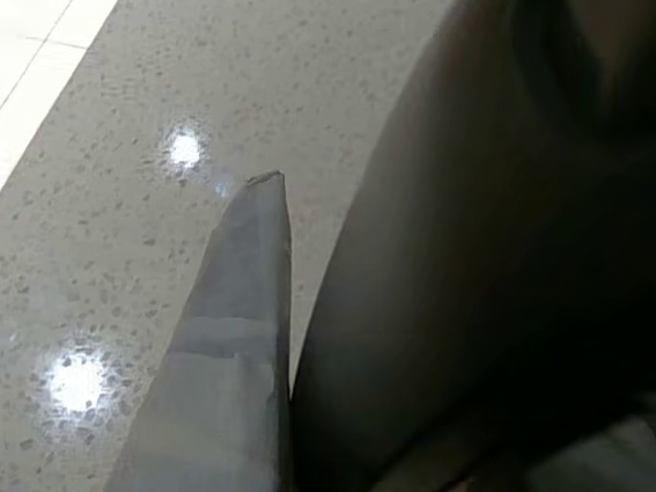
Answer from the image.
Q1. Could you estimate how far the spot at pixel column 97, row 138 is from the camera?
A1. About 312 millimeters.

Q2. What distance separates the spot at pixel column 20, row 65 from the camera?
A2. About 1546 millimeters.

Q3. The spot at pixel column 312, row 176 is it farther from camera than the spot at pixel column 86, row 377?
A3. Yes.

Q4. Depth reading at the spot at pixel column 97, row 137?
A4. About 312 millimeters.

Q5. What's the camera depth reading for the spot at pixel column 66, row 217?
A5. About 290 millimeters.

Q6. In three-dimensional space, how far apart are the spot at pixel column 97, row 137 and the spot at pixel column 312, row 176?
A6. About 93 millimeters.

